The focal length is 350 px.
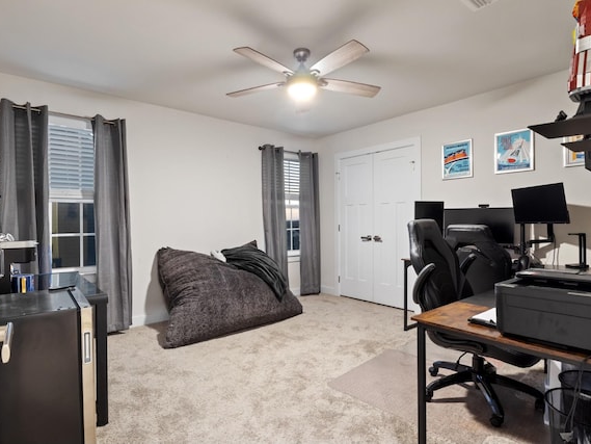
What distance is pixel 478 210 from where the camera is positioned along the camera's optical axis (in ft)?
11.5

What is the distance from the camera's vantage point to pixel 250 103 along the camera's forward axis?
3.92m

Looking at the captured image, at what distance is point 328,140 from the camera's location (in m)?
5.45

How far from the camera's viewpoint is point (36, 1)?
2.10 metres

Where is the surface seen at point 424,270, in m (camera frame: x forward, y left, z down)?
(1.96, -0.73, 0.28)

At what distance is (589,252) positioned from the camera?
304 centimetres

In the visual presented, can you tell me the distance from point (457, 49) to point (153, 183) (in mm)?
3284

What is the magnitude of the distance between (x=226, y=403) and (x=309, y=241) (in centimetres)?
332

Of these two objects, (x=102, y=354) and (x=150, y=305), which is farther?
(x=150, y=305)

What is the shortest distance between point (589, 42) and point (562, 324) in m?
0.89

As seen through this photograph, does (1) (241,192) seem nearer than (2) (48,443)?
No

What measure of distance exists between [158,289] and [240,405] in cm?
221

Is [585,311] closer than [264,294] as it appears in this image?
Yes

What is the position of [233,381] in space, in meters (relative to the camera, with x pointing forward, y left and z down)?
(2.54, 0.46, 1.17)

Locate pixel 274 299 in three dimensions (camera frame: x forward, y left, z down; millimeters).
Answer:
(3992, 240, 898)

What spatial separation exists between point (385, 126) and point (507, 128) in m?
1.49

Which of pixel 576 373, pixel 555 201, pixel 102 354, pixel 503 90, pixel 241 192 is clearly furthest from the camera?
pixel 241 192

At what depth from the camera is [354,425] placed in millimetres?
1971

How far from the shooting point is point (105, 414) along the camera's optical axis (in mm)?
2005

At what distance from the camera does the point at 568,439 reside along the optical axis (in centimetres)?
139

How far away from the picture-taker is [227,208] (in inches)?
181

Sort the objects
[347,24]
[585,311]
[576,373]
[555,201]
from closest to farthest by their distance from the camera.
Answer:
[585,311], [576,373], [347,24], [555,201]

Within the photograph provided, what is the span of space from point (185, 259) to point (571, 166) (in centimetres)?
389
